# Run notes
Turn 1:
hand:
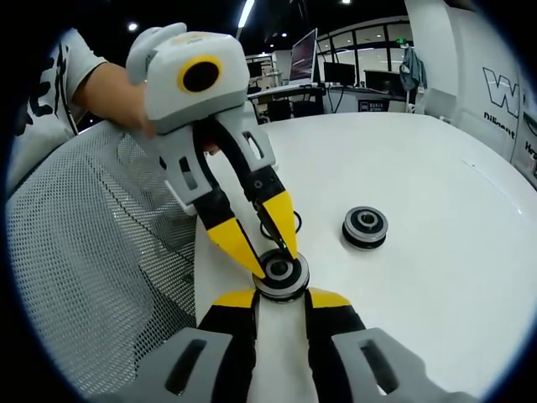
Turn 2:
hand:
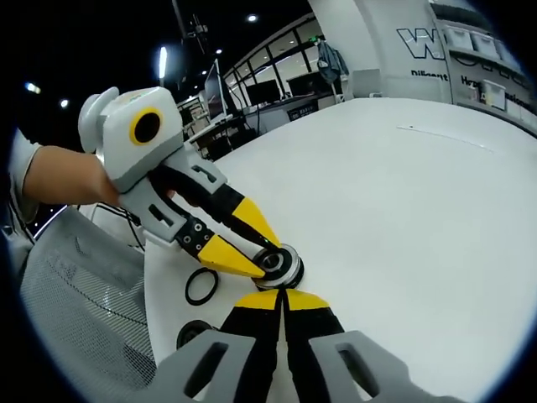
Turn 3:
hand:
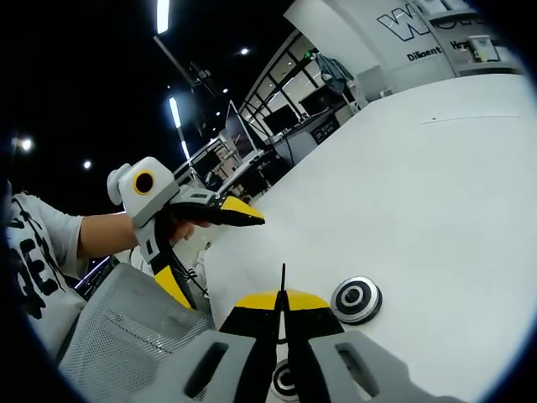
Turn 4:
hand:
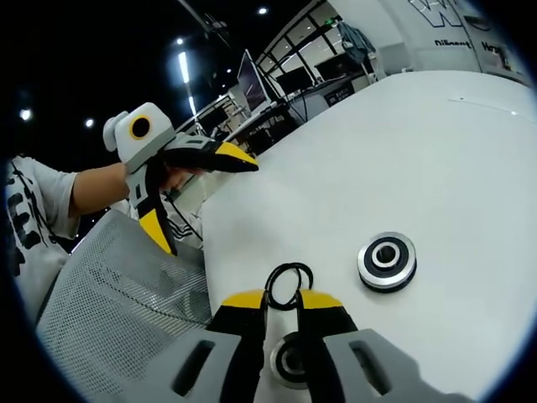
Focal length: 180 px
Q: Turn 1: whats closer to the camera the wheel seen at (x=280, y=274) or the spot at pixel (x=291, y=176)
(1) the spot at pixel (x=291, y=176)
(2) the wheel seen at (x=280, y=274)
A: (2)
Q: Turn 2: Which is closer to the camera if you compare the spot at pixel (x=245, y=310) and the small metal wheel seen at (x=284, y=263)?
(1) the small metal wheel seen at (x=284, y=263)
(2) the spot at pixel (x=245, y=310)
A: (2)
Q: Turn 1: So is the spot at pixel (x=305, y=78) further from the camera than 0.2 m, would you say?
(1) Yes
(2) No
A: (1)
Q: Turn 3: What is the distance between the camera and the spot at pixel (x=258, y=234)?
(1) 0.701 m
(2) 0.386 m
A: (2)
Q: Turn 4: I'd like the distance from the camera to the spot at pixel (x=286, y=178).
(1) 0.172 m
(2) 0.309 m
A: (2)
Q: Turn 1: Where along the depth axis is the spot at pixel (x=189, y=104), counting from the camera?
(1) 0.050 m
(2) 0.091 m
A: (2)
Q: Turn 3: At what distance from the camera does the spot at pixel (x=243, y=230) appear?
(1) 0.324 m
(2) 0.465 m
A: (2)
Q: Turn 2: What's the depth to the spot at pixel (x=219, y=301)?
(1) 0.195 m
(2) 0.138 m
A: (2)
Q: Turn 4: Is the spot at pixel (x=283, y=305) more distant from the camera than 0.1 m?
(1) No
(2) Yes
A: (2)
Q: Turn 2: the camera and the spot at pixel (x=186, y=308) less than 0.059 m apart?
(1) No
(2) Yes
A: (1)
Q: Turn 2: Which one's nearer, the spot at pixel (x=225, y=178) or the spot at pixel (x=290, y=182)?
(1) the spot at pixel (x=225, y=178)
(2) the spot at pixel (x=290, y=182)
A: (1)
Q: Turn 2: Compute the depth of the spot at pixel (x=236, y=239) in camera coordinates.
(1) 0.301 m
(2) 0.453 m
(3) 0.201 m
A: (3)
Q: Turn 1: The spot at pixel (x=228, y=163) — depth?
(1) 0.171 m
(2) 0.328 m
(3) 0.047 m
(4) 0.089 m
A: (2)
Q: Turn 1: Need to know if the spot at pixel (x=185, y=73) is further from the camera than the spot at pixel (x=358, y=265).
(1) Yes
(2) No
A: (2)
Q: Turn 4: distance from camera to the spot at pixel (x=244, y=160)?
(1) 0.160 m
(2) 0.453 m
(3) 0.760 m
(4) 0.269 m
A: (1)
